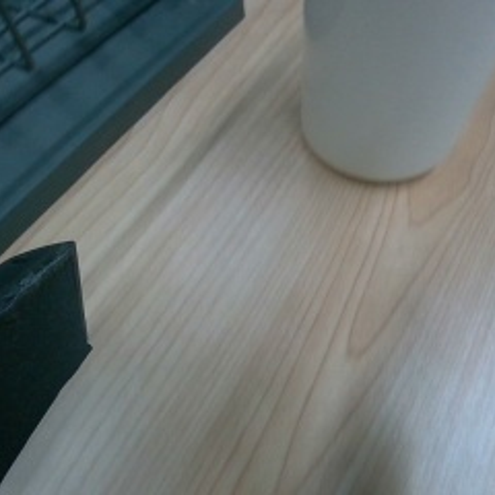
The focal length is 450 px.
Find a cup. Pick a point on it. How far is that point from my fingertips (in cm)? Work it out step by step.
Where the fingertips would meet: at (294, 277), depth ~ 11.4 cm
Cup: at (397, 83), depth ~ 13.8 cm
Ahead = object depth - fingertip depth = 13.8 - 11.4 = 2.4 cm
Right of the fingertips ~ 3.4 cm
Down from the fingertips ~ -5.8 cm
Straight-line distance = sqrt(ahead**2 + right**2 + down**2) = sqrt(2.4**2 + 3.4**2 + (-5.8)**2) = 7.1 cm
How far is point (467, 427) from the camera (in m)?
0.131
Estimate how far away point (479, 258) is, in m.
0.162
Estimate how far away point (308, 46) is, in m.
0.154
